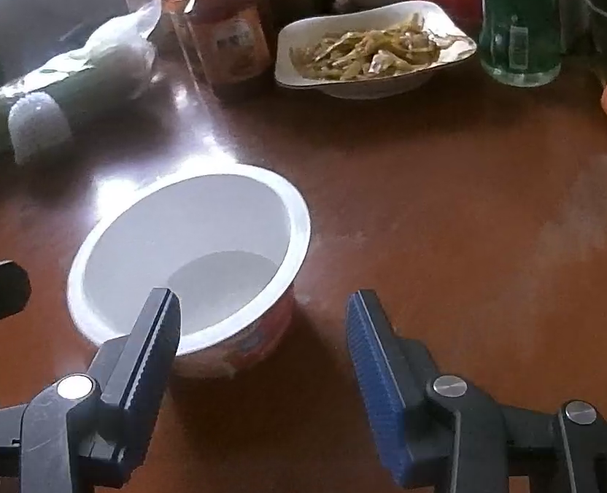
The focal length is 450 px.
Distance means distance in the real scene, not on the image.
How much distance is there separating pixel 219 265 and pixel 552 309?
16.7 cm

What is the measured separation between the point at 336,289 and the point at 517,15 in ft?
0.77

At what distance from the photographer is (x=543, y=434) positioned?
0.242 ft

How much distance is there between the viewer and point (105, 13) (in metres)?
1.16

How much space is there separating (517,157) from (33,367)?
1.029 feet

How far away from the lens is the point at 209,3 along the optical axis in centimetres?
32.3

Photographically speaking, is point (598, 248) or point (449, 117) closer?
point (598, 248)

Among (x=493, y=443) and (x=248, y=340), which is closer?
(x=493, y=443)

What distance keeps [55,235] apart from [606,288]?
348 millimetres

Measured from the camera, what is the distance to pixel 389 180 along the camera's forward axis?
0.879 ft

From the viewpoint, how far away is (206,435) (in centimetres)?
17.9

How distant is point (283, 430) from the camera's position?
0.17m

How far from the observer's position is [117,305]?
0.19m

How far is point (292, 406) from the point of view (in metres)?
0.18

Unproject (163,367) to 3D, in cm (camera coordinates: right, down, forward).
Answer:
(-3.2, 2.9, 9.9)

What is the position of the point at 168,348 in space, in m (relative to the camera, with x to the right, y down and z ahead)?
(-0.032, 0.025, 0.105)

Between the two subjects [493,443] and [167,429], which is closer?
[493,443]

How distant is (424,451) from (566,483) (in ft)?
0.09

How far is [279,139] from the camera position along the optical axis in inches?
12.83

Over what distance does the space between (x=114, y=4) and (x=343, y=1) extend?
1.01 meters

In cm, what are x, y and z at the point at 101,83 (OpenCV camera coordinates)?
(-19.1, -15.1, 37.7)

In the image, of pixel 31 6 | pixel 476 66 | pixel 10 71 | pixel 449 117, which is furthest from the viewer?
pixel 10 71

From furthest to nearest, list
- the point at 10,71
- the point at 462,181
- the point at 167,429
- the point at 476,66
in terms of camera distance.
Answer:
the point at 10,71 > the point at 476,66 > the point at 462,181 > the point at 167,429
